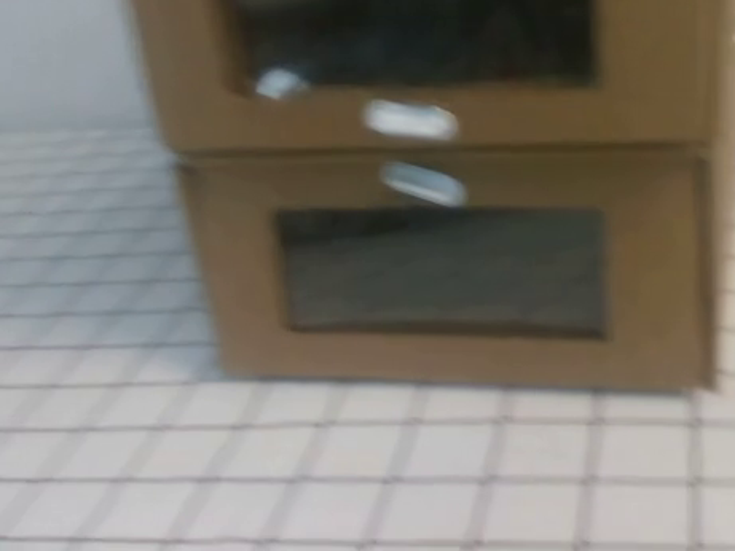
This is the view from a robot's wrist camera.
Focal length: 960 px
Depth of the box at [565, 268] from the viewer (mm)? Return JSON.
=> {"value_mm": 491}
